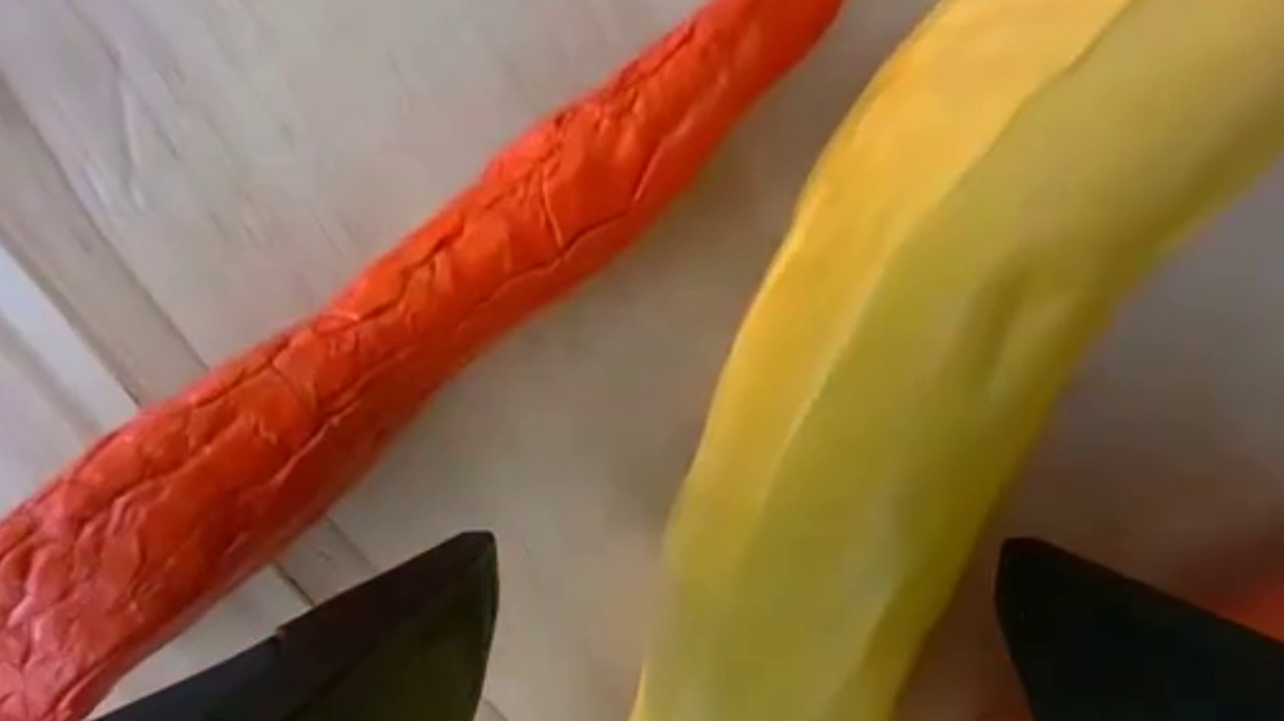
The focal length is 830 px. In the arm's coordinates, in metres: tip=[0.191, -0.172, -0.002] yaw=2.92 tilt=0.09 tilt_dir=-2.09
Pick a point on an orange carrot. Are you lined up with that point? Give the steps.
Orange carrot: at (36, 615)
Where the gripper would land: (767, 575)
Error right in the image ≈ -0.089 m
Error up in the image ≈ 0.000 m
Image right, in the arm's axes = (cos(yaw), sin(yaw)) = (cos(2.92), sin(2.92)) = (-0.976, 0.220)
Image up, in the arm's axes = (-sin(yaw), cos(yaw)) = (-0.220, -0.976)
Move = error right × image right + error up × image up = -0.089 × (-0.976, 0.220) + 0.000 × (-0.220, -0.976) = (0.087, -0.020) m
New position = tip + move = (0.191, -0.172) + (0.087, -0.020) = (0.278, -0.192) m
Distance to move = √(0.087² + (-0.020)²) = 0.089 m
Lined up (within 0.02 m)? 0.089 ≥ 0.02, so no
